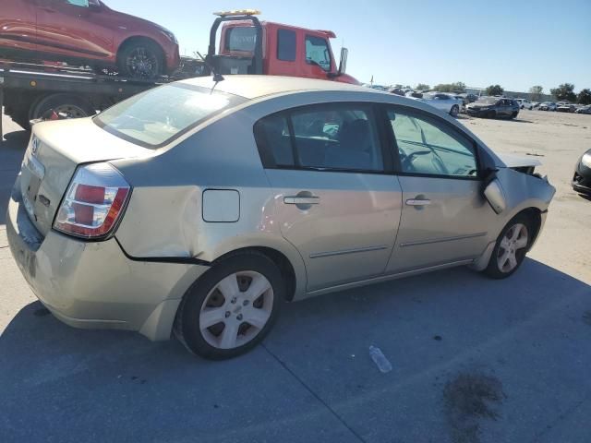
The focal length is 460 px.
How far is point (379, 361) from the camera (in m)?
2.873
